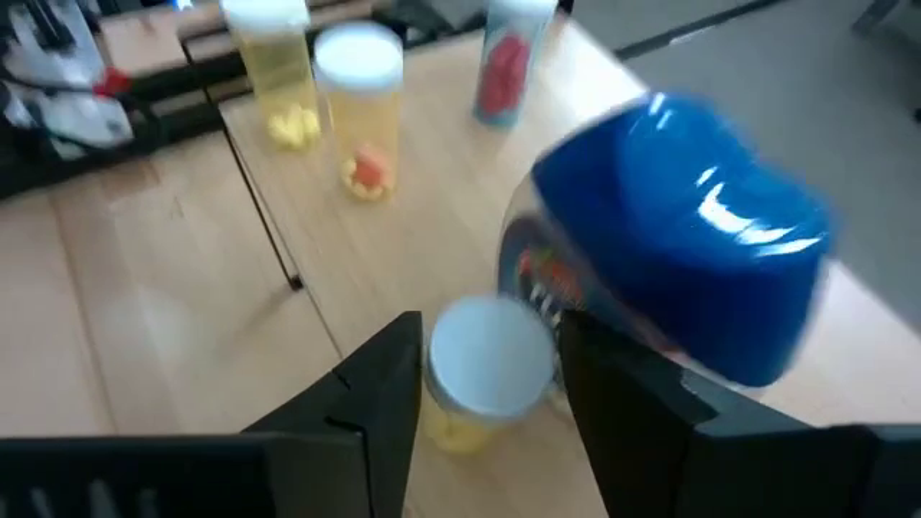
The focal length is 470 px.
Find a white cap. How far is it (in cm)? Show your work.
Pixel: (468, 338)
Endpoints: (434, 332), (548, 379)
Apparent size = √((548 - 434)² + (379 - 332)²) = 123 px
Physical size ≈ 2.5 cm
Distance from the camera = focal length × physical size / apparent size = 470 × 2.5 / 123 = 9.6 cm
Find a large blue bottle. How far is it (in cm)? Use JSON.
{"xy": [677, 274], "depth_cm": 8.3}
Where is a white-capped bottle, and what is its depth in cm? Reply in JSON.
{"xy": [490, 366], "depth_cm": 9.6}
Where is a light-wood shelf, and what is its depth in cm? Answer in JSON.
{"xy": [159, 288], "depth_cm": 31.4}
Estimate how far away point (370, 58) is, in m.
0.144
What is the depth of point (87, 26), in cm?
41.2
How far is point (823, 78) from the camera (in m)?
1.966
